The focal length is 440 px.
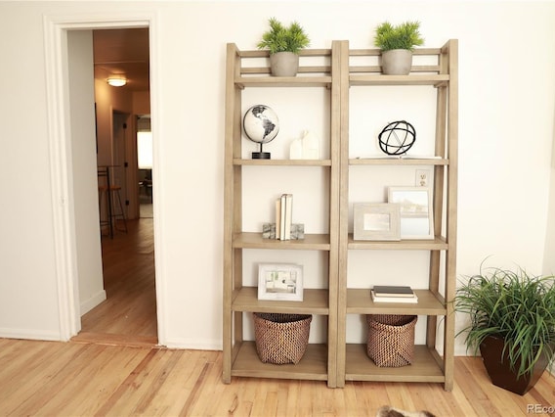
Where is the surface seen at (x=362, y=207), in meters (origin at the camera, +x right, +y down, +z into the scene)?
(0.46, -0.01, 2.38)

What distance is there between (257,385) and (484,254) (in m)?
1.51

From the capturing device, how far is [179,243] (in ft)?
9.05

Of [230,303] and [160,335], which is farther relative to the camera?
[160,335]

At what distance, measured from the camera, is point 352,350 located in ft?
8.57

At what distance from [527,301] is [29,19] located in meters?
3.28

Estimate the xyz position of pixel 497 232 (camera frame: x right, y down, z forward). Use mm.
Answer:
(1290, 140, 2598)

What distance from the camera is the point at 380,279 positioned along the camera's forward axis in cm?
266

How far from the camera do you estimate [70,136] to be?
2.99 meters

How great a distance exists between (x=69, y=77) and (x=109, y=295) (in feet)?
5.98

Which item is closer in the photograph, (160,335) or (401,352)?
(401,352)

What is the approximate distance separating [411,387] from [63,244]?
230 cm

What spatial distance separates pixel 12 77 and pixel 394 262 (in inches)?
104

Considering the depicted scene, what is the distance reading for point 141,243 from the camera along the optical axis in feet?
20.2

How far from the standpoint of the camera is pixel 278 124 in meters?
2.52

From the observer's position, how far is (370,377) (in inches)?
91.7

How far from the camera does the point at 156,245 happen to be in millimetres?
2762

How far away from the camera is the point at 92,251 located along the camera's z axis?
3.57 m

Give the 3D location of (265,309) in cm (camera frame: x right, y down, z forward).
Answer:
(-6, 54, 236)

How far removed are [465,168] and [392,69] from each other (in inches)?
29.1
